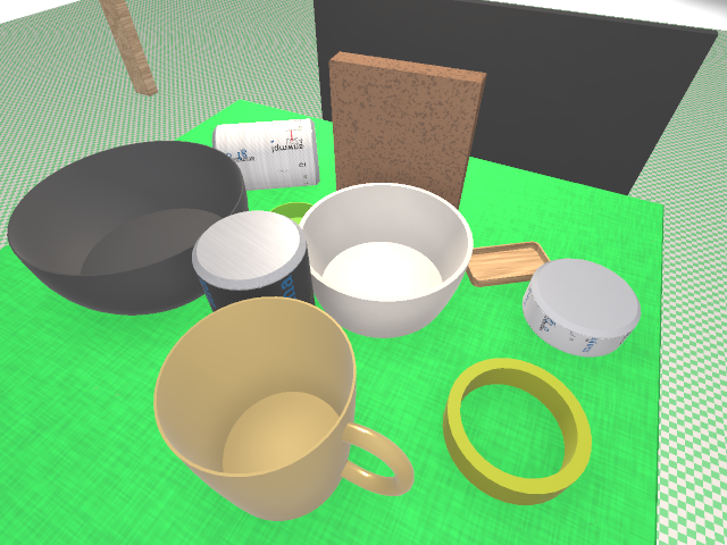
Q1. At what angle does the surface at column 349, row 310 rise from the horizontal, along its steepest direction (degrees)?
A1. about 81 degrees

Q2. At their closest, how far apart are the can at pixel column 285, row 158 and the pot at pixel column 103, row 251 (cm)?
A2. about 0.9cm

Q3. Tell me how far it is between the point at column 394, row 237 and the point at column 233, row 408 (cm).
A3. about 22.5cm

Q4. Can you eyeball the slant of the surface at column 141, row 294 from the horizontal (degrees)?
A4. about 82 degrees

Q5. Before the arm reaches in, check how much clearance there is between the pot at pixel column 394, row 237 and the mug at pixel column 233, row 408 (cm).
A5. about 4.8cm

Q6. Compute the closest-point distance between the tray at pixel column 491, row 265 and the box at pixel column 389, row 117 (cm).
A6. about 2.2cm

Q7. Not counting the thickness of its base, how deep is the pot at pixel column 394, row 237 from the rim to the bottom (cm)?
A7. about 6.2cm

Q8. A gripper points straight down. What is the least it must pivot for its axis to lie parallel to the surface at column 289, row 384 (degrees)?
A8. about 6 degrees

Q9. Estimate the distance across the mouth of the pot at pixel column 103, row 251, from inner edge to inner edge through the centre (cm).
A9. about 18.4cm

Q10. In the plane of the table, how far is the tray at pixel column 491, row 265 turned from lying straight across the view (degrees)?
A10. about 9 degrees

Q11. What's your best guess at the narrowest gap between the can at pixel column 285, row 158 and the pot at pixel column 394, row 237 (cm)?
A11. about 8.1cm

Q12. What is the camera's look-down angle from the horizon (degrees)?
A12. about 47 degrees

